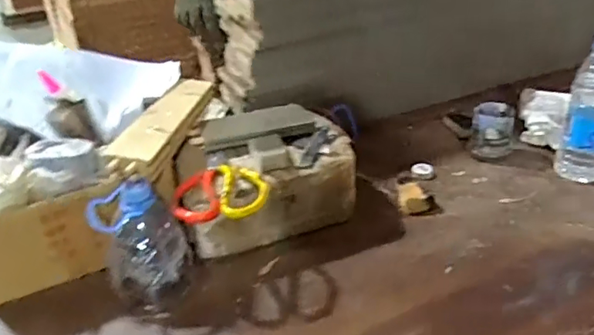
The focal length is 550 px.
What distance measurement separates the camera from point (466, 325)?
0.595 m

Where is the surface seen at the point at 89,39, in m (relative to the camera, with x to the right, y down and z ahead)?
(-0.552, -0.339, 1.468)

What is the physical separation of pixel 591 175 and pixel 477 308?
32.3cm

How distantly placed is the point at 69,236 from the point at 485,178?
1.874 ft

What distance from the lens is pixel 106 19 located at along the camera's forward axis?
57.63 inches

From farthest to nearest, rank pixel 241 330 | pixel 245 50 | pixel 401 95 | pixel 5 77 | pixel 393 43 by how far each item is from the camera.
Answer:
pixel 401 95 > pixel 393 43 > pixel 245 50 > pixel 5 77 > pixel 241 330

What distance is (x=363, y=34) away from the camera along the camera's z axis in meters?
1.011

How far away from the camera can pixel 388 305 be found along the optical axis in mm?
614

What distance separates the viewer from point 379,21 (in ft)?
3.149

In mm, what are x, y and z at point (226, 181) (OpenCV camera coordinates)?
(-84, 16, 656)

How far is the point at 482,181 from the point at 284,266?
332mm

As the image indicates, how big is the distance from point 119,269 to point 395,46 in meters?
0.696

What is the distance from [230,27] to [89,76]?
0.259 meters

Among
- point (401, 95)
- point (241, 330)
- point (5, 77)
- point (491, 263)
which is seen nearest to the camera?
point (241, 330)

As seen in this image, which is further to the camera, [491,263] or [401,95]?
[401,95]

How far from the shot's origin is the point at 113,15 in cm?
146.9

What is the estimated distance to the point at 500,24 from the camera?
104.8 centimetres

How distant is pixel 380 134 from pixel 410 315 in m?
0.375

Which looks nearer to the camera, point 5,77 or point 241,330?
point 241,330

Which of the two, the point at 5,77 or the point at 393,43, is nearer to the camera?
the point at 5,77

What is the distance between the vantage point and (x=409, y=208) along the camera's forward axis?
2.431ft

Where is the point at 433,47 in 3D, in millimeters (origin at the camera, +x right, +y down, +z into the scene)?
(270, -236, 1088)

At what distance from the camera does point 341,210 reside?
2.402 feet
